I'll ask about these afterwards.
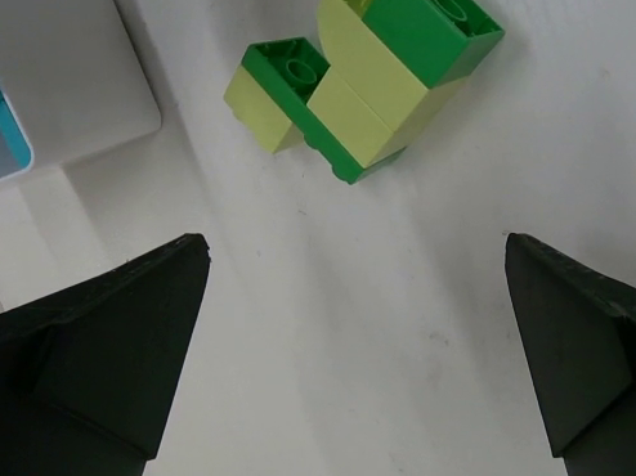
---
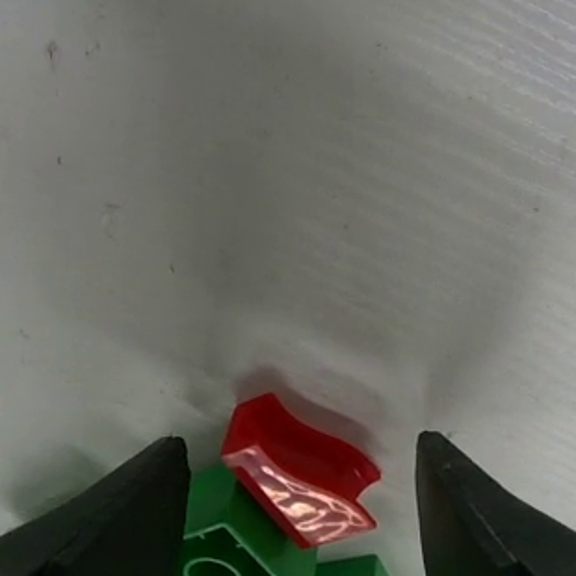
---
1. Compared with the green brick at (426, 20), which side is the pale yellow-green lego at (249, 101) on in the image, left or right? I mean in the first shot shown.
Left
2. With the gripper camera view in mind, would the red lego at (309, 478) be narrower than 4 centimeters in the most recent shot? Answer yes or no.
Yes
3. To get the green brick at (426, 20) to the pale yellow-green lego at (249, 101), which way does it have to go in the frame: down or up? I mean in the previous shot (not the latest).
Down
